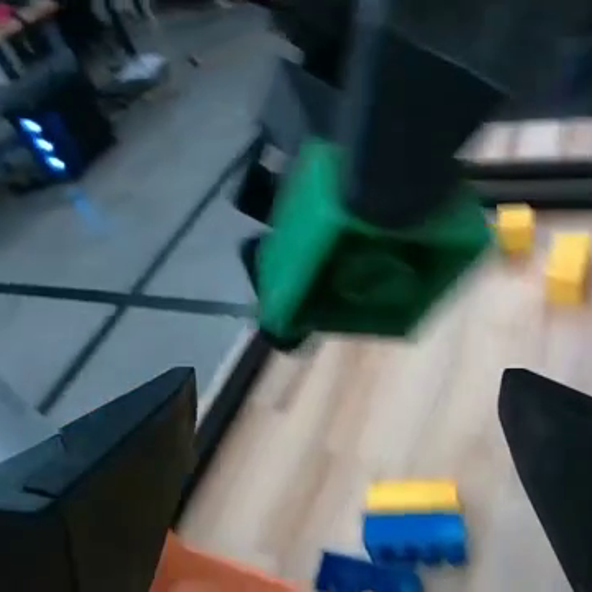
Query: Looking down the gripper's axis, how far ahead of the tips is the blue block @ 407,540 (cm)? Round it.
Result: 17 cm in the pointing direction.
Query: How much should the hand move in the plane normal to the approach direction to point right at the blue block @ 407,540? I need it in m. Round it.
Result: Go 0.05 m to the right and 0.20 m down.
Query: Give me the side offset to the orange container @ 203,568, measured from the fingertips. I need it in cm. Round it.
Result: My estimate is 8 cm to the left.
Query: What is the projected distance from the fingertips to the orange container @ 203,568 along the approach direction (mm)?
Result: Around 177 mm forward.
